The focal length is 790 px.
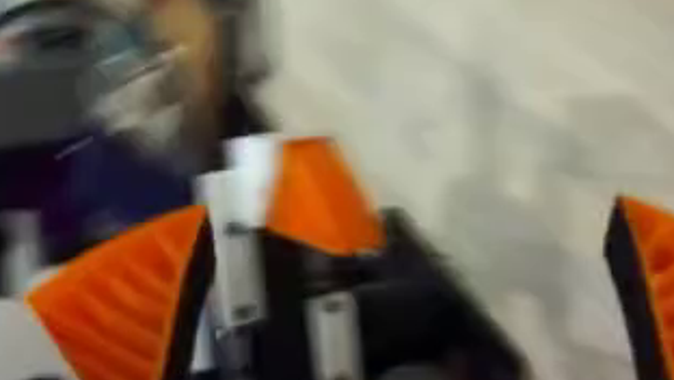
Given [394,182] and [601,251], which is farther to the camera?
[394,182]

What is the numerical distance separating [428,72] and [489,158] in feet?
0.308

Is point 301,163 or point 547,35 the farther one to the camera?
point 547,35

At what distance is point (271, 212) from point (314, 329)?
3.01 inches

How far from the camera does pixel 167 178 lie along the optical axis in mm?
1028

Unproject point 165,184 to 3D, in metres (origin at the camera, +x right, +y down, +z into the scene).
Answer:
(-0.220, -0.007, 1.041)

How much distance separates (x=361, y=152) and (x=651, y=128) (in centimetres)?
33.6

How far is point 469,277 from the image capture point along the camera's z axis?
540 mm

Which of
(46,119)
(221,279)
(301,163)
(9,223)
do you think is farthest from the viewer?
(46,119)

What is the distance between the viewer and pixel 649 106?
368mm

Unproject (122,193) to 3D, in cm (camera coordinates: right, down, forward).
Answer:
(-29.8, 0.4, 112.8)

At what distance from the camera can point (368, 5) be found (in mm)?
639

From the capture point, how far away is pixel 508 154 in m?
0.480

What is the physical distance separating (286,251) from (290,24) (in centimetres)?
47.7

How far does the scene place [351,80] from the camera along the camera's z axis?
68.6cm

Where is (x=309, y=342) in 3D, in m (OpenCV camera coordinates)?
(-0.013, 0.074, 0.387)

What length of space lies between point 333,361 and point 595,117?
183 mm

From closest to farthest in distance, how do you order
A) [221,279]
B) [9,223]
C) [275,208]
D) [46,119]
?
[275,208] < [221,279] < [9,223] < [46,119]

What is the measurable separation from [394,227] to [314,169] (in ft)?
1.062

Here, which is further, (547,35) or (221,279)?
(547,35)

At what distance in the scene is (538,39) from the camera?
441mm

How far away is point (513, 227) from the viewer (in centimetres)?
48.5

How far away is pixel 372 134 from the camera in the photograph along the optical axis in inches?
25.82
